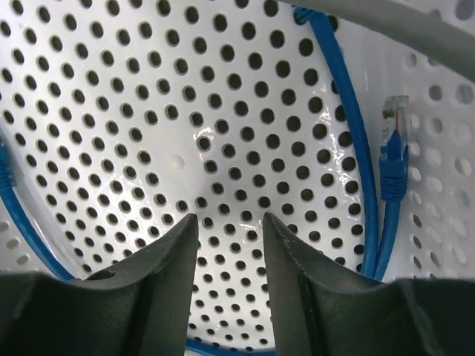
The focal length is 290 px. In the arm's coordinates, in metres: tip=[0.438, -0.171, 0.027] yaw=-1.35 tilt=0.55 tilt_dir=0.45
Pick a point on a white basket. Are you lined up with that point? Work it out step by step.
White basket: at (78, 141)
Going straight down, the gripper lands at: (231, 216)
Error right in the image ≈ -0.081 m
Error up in the image ≈ 0.038 m
Image right, in the arm's axes = (cos(yaw), sin(yaw)) = (cos(-1.35), sin(-1.35)) = (0.219, -0.976)
Image up, in the arm's axes = (-sin(yaw), cos(yaw)) = (0.976, 0.219)
Move = error right × image right + error up × image up = -0.081 × (0.219, -0.976) + 0.038 × (0.976, 0.219) = (0.019, 0.087) m
Target = tip + move = (0.438, -0.171) + (0.019, 0.087) = (0.457, -0.084) m
Distance to move = √(0.019² + 0.087²) = 0.089 m
Lined up (within 0.02 m)? 0.089 ≥ 0.02, so no
